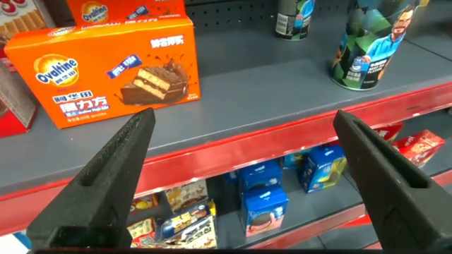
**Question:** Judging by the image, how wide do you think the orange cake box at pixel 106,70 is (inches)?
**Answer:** about 4 inches

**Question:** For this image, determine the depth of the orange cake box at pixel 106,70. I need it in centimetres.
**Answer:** about 24 centimetres

